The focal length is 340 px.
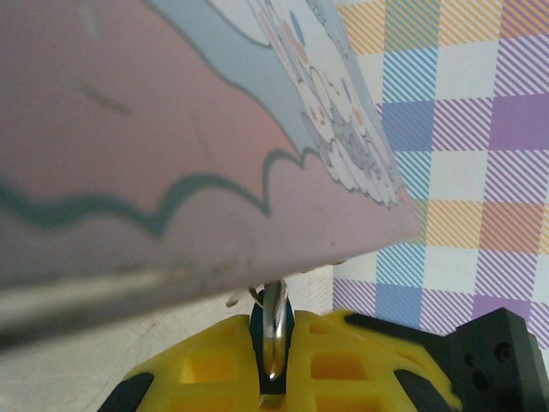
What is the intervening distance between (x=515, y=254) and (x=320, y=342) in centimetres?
66.3

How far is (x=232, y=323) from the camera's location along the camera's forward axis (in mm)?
83

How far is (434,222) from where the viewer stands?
0.624 metres

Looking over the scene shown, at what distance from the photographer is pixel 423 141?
0.605 m

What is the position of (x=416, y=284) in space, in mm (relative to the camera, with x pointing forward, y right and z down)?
(657, 288, 152)

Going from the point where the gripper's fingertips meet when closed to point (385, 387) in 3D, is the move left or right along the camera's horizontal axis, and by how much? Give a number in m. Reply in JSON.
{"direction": "right", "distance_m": 0.019}

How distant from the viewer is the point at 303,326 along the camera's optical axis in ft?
0.268

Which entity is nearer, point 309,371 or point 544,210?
point 309,371

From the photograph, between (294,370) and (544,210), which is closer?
(294,370)

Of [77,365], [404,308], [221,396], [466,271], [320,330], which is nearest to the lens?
[221,396]

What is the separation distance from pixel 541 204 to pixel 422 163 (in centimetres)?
19.9

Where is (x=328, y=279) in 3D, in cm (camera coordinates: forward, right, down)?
(61.1, 10.6, 13.1)

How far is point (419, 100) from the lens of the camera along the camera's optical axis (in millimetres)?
596

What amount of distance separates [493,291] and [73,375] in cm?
68.4

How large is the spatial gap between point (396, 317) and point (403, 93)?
438 mm

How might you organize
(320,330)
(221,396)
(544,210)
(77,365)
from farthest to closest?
(544,210) → (77,365) → (320,330) → (221,396)

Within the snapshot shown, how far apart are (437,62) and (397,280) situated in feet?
1.337

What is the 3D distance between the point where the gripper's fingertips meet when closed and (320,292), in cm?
48.4

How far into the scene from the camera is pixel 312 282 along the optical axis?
0.506 m

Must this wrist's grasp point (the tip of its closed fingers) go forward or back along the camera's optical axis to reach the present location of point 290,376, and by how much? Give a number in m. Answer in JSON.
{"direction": "back", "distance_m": 0.031}

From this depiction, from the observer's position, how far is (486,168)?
0.576 metres

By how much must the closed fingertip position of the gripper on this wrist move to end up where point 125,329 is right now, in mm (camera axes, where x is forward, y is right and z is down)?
(75, -73, 26)

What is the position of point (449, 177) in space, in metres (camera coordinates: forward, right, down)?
(0.601, 0.322, -0.054)

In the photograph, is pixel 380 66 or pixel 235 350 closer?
pixel 235 350

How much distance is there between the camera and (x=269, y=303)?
0.073m

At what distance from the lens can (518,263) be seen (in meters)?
0.585

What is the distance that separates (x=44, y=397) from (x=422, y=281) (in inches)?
25.69
